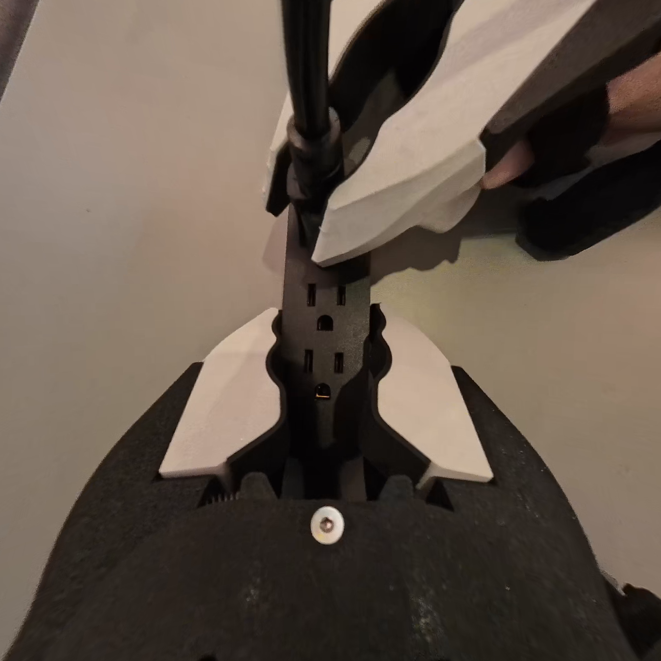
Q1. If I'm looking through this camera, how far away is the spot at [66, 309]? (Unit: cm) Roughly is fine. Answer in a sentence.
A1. The range from the camera to the spot at [66, 309] is 15 centimeters.

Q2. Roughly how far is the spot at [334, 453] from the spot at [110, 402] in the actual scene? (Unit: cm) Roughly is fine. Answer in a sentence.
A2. The segment joining the spot at [334, 453] and the spot at [110, 402] has a length of 12 centimeters.

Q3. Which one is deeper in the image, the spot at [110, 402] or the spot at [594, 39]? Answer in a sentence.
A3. Checking the spot at [594, 39] against the spot at [110, 402], the farther from the camera turns out to be the spot at [110, 402].

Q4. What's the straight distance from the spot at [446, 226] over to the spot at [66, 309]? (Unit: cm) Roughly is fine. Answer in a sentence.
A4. The actual distance between the spot at [446, 226] and the spot at [66, 309] is close to 19 centimeters.

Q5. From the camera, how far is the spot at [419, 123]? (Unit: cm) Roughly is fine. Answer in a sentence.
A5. The camera sees the spot at [419, 123] at a depth of 7 centimeters.

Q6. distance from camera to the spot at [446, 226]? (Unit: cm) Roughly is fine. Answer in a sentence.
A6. From the viewpoint of this photo, the spot at [446, 226] is 11 centimeters away.

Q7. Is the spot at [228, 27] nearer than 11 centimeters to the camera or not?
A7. No

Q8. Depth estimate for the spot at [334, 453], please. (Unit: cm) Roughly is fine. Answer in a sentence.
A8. The camera is separated from the spot at [334, 453] by 12 centimeters.

